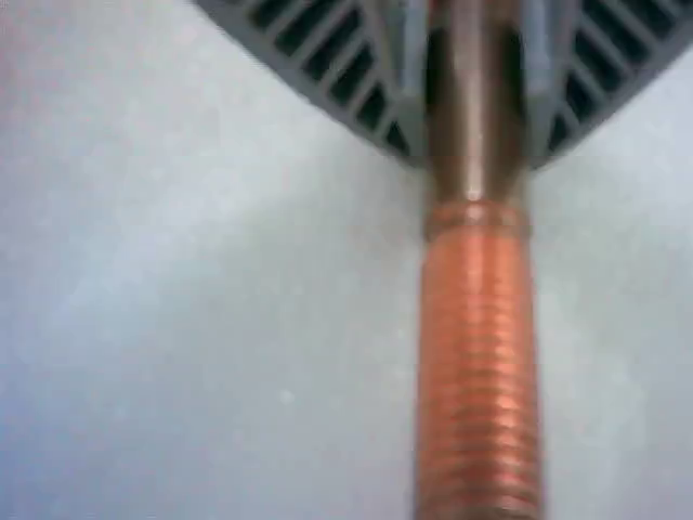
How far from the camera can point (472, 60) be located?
0.266ft

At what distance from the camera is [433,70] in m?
0.084

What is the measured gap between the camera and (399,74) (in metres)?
0.072

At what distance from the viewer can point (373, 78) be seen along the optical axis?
0.073m

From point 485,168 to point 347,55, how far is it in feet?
0.097

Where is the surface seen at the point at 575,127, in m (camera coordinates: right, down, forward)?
(0.038, -0.020, 0.077)

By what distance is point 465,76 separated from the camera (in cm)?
8.1

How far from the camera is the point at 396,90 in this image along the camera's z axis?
7.3 centimetres

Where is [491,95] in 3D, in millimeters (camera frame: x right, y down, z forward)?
(26, -26, 81)

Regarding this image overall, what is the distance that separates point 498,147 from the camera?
8.1 cm

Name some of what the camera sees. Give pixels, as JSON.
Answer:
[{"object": "bolt", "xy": [475, 356]}]

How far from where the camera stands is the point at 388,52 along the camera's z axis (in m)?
0.069
